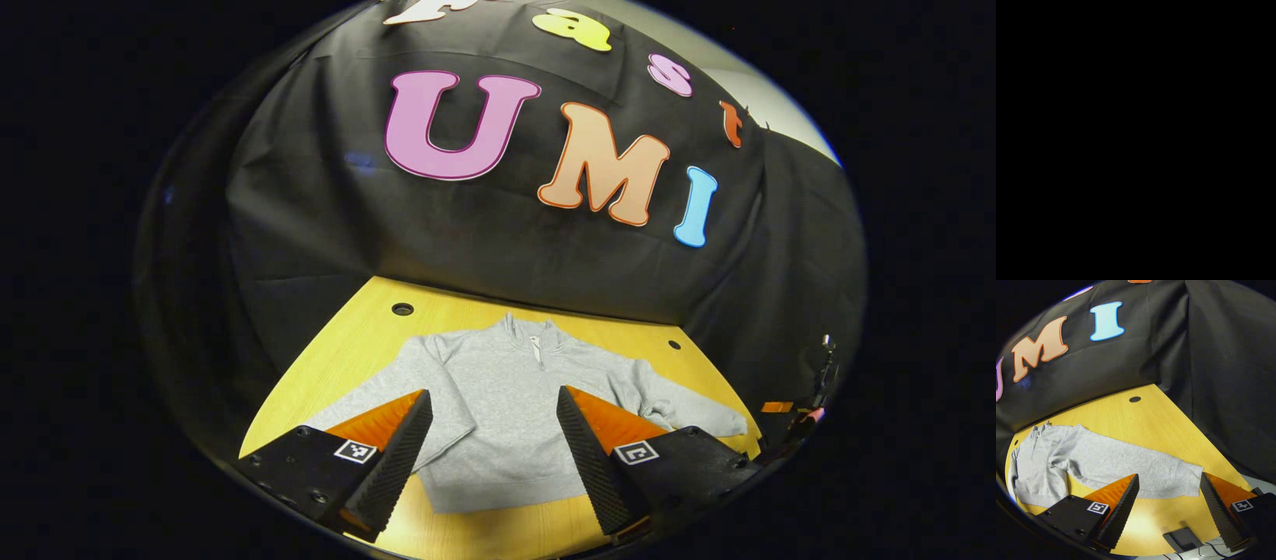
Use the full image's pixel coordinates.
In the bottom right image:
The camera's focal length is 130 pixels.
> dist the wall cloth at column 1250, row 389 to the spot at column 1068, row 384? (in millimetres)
902 mm
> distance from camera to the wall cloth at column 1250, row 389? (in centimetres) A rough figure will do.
37 cm
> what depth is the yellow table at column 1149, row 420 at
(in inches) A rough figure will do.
17 in
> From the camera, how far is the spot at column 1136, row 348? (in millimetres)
564 mm
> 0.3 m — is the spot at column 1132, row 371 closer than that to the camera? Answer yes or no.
No
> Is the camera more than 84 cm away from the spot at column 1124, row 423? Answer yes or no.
No
